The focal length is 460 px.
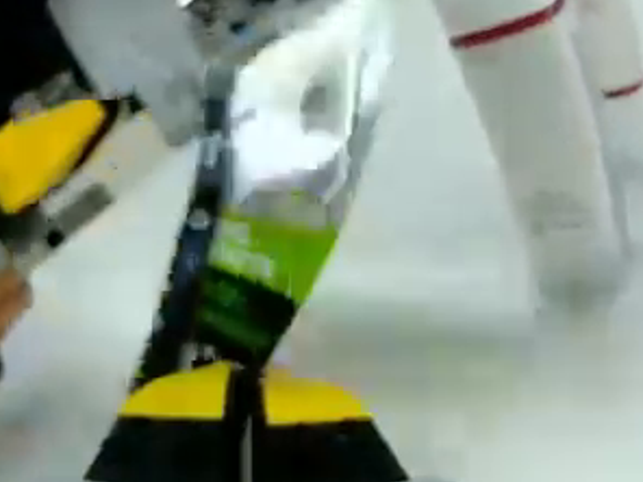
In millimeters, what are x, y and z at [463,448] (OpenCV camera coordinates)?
(38, 54, 108)

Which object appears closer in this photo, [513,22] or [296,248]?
[513,22]

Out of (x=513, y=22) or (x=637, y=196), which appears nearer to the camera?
(x=513, y=22)

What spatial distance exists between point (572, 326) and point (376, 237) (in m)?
0.108

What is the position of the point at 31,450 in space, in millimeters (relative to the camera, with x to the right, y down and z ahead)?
(-141, 116, 187)

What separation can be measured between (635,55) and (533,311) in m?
0.091

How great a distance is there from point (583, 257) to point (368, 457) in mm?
73

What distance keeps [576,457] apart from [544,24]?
9.4 centimetres

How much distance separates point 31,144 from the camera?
0.140m

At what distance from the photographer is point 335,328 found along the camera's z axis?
174 millimetres

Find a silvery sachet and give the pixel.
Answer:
(268,203)

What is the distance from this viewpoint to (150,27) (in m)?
3.870

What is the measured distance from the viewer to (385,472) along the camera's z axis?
0.076 metres

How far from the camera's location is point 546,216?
0.104 m

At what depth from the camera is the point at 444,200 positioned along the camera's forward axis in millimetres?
205

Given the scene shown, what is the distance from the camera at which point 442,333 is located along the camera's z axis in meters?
0.145

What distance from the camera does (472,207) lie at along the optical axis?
0.189 m

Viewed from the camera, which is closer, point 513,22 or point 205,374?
point 513,22
